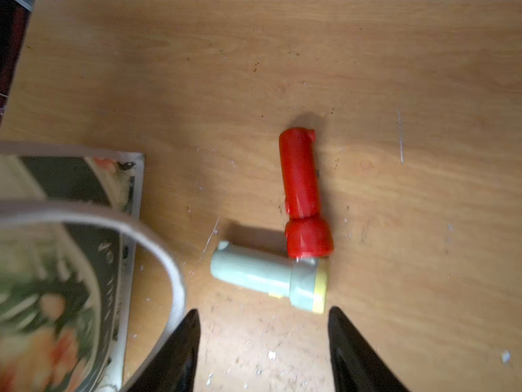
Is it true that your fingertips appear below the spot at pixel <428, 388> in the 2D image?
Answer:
no
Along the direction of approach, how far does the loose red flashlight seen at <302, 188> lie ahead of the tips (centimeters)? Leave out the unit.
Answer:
13.6
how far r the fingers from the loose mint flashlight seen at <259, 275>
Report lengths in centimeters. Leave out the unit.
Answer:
12.9
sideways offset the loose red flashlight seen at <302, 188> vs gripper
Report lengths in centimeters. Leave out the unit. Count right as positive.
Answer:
4.4
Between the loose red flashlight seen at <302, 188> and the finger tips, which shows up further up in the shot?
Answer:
the loose red flashlight seen at <302, 188>
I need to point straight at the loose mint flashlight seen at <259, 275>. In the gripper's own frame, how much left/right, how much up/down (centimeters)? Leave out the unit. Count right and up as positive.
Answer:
0.4, -7.9
